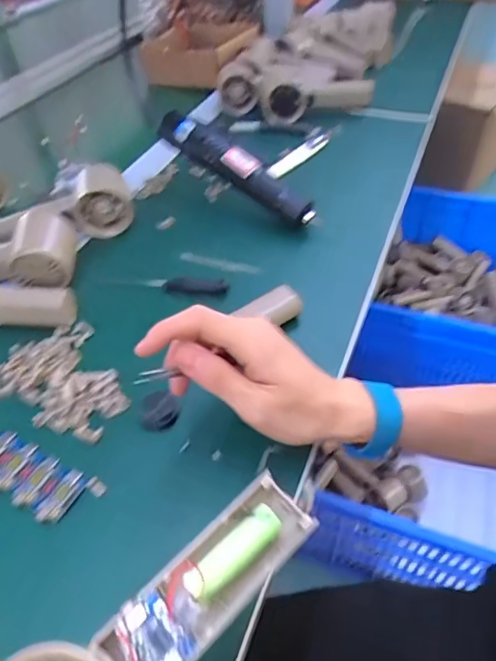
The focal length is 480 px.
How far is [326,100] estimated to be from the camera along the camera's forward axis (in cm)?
69.0

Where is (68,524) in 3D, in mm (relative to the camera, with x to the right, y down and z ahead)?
(-128, 138, 340)

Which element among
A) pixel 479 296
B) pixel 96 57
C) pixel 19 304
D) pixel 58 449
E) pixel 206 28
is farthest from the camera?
pixel 479 296

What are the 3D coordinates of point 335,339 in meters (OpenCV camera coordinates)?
(0.122, 0.012, 0.666)

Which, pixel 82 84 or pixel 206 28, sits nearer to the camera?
pixel 206 28

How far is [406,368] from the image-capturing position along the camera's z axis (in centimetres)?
95.3

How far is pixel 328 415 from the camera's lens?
0.303 metres

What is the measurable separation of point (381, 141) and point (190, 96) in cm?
30.8

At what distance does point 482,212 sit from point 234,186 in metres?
0.906

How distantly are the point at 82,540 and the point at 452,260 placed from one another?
3.779 feet

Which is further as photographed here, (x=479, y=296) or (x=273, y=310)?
(x=479, y=296)

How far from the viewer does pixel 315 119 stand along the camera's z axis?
65.7 cm

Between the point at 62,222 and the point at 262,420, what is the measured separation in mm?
286

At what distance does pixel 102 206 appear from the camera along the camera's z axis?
48.9 cm

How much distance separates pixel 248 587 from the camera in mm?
216

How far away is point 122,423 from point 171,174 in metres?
0.354

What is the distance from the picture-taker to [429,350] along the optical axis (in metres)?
0.928

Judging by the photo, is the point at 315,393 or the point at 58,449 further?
the point at 58,449

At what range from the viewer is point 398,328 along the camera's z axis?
3.048 ft

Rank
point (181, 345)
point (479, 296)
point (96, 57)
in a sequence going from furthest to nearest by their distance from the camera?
1. point (479, 296)
2. point (96, 57)
3. point (181, 345)

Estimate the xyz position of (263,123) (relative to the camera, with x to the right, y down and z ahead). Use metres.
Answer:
(0.021, -0.280, 0.646)

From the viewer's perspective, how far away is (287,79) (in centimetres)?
71.7

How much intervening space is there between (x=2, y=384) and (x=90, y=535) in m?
0.137
